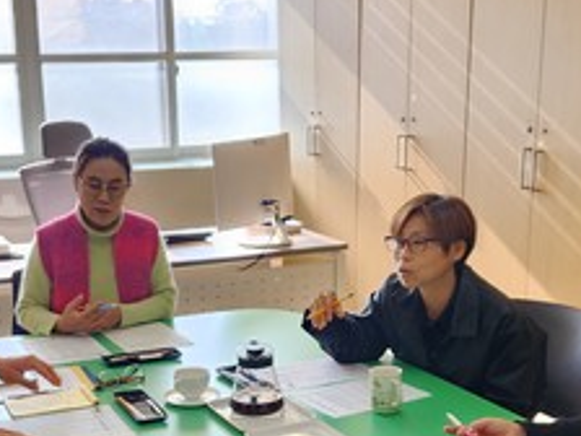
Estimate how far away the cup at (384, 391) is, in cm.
247.6
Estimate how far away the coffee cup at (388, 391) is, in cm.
247.6
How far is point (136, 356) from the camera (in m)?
2.898
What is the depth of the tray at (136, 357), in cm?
290.8
